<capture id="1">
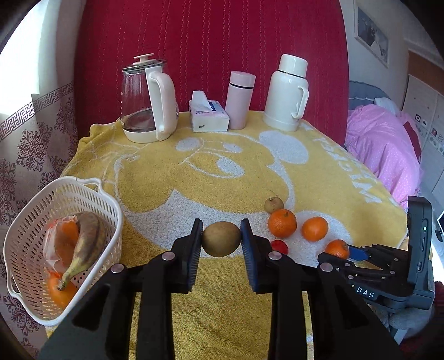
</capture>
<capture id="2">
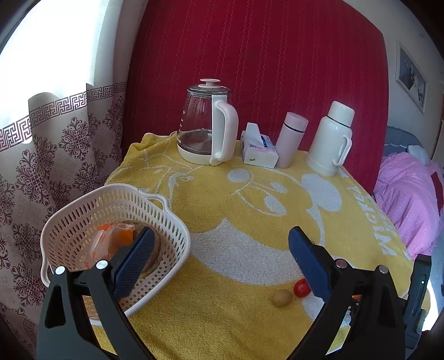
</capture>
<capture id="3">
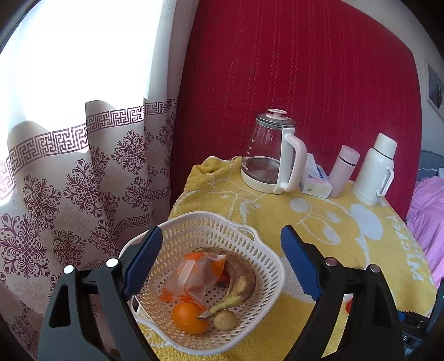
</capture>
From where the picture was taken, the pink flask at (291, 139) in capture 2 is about 42.7 centimetres away.
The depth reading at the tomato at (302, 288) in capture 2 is 17.9 centimetres.
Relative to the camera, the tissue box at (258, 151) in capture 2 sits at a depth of 44.0 centimetres.
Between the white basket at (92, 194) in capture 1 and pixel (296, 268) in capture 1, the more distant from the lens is the white basket at (92, 194) in capture 1.
